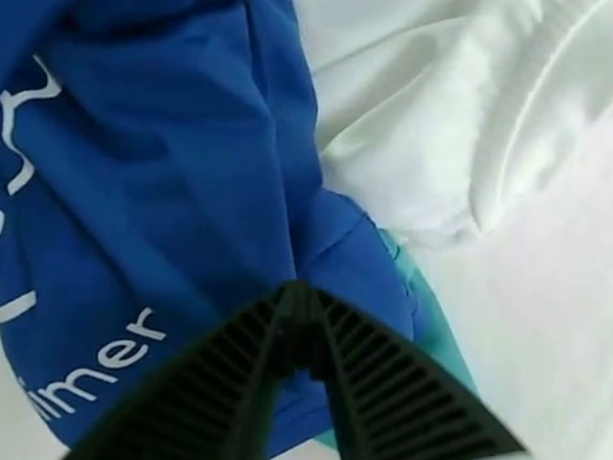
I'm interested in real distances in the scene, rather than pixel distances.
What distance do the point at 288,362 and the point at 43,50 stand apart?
0.102 m

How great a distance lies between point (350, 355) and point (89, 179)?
81 millimetres

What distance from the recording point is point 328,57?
0.556 feet

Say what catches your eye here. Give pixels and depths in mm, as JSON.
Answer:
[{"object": "teal shirt", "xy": [438, 342], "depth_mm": 201}, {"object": "blue shirt", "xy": [119, 137], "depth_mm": 149}, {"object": "white shirt", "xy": [470, 48], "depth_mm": 141}]

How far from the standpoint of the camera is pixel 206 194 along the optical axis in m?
0.143

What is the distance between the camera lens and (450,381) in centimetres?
9.7

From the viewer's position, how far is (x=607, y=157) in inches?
7.49

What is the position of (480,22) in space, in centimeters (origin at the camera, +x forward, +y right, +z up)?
(13.9, 4.2, 5.0)

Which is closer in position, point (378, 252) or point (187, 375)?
point (187, 375)

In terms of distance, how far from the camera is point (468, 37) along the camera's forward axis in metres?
0.141

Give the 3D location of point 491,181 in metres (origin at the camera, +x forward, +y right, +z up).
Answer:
(0.155, 0.049, 0.013)

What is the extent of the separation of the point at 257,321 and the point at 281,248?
26 mm

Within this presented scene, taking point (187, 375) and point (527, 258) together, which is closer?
point (187, 375)

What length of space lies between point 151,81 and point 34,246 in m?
0.053

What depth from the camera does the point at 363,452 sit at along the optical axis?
3.42 inches

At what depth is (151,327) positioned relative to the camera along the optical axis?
0.540ft

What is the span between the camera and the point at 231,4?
0.513 ft

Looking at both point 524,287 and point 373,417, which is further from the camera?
point 524,287
